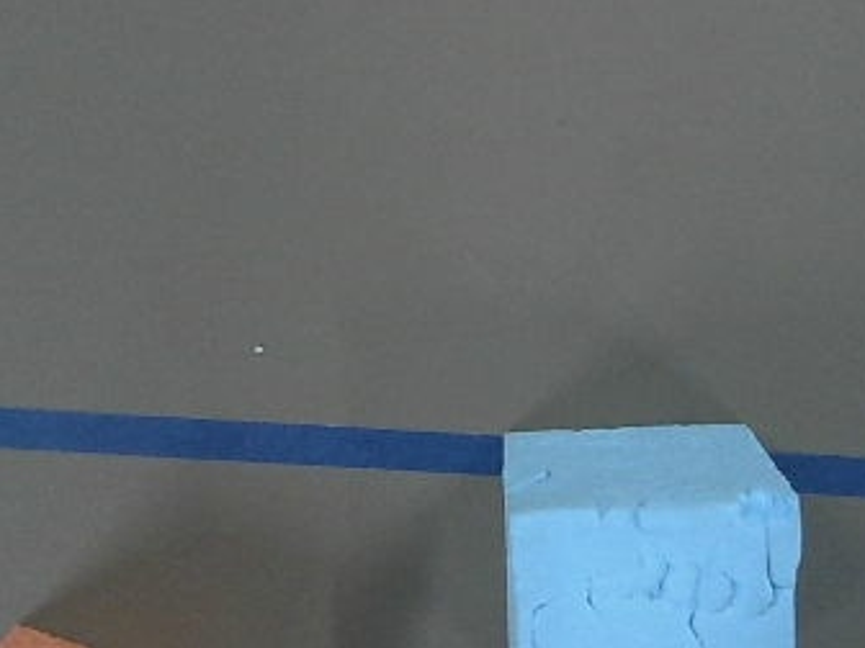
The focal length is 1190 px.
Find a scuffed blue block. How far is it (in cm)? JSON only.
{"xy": [652, 538], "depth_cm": 22.9}
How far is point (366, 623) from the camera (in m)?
0.291
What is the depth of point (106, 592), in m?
0.288
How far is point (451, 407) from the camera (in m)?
0.288
